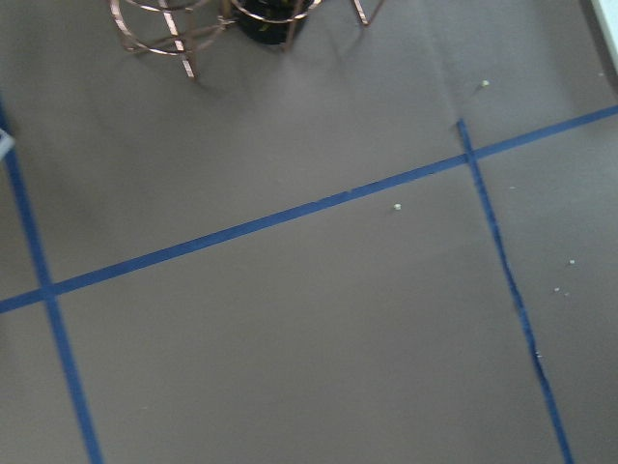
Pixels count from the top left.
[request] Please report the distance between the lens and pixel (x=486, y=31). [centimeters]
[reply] 47.4cm or so.
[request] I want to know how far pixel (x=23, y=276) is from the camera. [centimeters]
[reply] Its depth is about 36.4cm.
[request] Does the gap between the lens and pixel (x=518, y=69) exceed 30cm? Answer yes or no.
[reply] yes
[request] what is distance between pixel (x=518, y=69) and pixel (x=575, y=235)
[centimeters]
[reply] Approximately 18.7cm.
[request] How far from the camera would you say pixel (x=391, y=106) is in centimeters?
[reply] Maybe 44.5cm.
